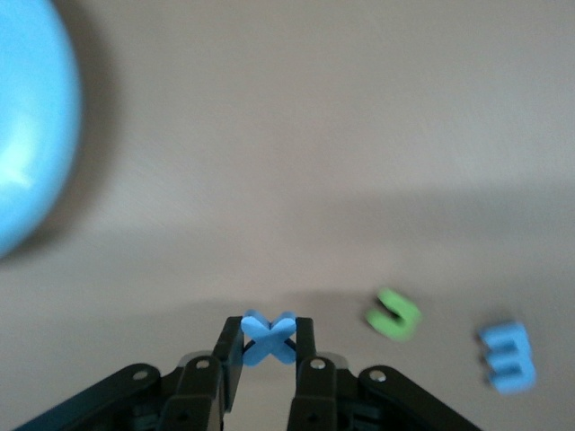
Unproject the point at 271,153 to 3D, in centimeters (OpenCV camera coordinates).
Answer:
(-1.1, -3.9, 20.5)

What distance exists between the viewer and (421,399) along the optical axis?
99 mm

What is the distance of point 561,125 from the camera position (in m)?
0.20

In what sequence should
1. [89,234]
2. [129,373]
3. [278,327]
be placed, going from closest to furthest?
[129,373] < [278,327] < [89,234]

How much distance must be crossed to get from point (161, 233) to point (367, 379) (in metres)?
0.15

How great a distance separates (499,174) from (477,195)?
1.8cm

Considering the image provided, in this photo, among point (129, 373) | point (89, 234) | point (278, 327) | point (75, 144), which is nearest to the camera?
point (129, 373)

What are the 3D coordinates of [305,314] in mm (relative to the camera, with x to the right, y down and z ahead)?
(9, 57, 210)

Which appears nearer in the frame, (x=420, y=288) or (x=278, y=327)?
(x=278, y=327)

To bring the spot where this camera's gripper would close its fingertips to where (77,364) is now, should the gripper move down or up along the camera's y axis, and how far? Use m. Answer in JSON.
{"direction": "down", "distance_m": 0.028}

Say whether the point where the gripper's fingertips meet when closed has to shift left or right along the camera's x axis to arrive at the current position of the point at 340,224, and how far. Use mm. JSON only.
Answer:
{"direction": "right", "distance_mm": 40}

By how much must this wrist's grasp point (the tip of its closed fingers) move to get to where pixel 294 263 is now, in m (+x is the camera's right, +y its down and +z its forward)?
(0.013, -0.036, 0.044)

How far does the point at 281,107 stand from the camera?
0.20m

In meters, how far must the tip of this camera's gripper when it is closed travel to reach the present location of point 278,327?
0.02

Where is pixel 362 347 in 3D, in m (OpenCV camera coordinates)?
(0.044, 0.078, 0.210)

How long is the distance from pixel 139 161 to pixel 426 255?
17.9 cm

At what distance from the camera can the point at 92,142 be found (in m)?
0.21

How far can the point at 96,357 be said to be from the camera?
0.21 m

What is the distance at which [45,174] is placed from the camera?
189 mm

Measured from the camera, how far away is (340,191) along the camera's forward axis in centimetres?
20.5

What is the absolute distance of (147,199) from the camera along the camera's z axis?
208 mm

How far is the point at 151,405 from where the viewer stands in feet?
0.35

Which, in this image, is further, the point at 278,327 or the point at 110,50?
the point at 110,50

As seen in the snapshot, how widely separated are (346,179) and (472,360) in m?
0.13

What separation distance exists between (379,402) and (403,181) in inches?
5.25

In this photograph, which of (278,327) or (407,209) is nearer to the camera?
(278,327)

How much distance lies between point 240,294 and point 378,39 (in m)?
0.17
